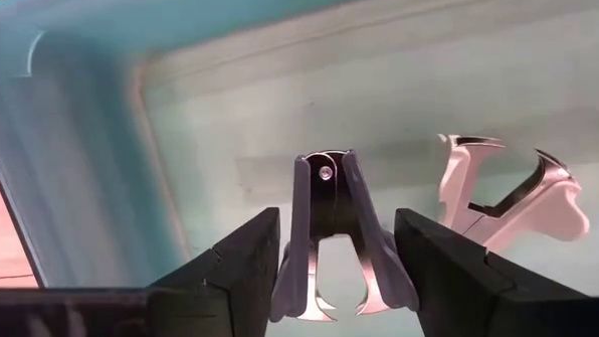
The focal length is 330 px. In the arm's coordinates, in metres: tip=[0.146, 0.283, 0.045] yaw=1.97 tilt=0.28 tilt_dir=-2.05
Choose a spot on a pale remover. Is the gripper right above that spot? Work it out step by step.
Pale remover: pixel (511, 198)
Where the gripper would land: (339, 230)
Error right in the image ≈ 0.063 m
Error up in the image ≈ 0.007 m
Image right, in the arm's axes = (cos(yaw), sin(yaw)) = (cos(1.97), sin(1.97)) = (-0.389, 0.921)
Image up, in the arm's axes = (-sin(yaw), cos(yaw)) = (-0.921, -0.389)
Move = error right × image right + error up × image up = 0.063 × (-0.389, 0.921) + 0.007 × (-0.921, -0.389) = (-0.031, 0.055) m
Target = tip + move = (0.146, 0.283) + (-0.031, 0.055) = (0.115, 0.338) m
Length of the move = √((-0.031)² + 0.055²) = 0.063 m
Lined up (within 0.02 m)? 0.063 ≥ 0.02, so no
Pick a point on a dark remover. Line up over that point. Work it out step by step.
Dark remover: pixel (331, 208)
Where the gripper would land: (339, 230)
Error right in the image ≈ -0.003 m
Error up in the image ≈ 0.008 m
Image right, in the arm's axes = (cos(yaw), sin(yaw)) = (cos(1.97), sin(1.97)) = (-0.389, 0.921)
Image up, in the arm's axes = (-sin(yaw), cos(yaw)) = (-0.921, -0.389)
Move = error right × image right + error up × image up = -0.003 × (-0.389, 0.921) + 0.008 × (-0.921, -0.389) = (-0.006, -0.006) m
Target = tip + move = (0.146, 0.283) + (-0.006, -0.006) = (0.140, 0.277) m
Length of the move = √((-0.006)² + (-0.006)²) = 0.008 m
Lined up already (within 0.02 m)? 0.008 < 0.02, so yes
